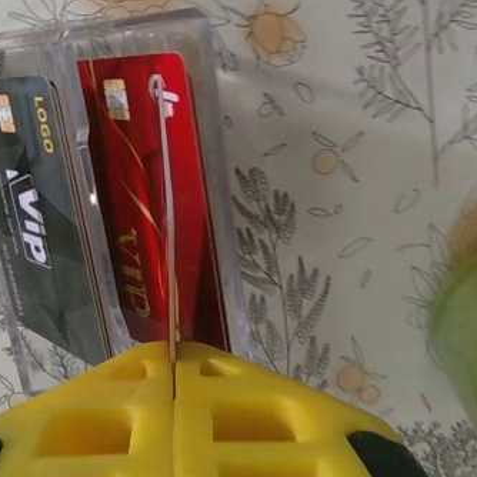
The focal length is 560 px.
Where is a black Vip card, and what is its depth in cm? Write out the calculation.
Location: (10, 113)
Endpoints: (4, 79), (67, 350)
Apparent size = sqrt((67 - 4)**2 + (350 - 79)**2) = 278 px
True size ~ 8.2 cm
Distance = focal length * true size / apparent size = 560 * 8.2 / 278 = 16.5 cm
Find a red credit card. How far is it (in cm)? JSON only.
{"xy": [119, 84], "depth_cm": 14.3}
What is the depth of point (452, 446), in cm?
22.6
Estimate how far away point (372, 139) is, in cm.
19.4
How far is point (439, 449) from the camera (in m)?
0.23
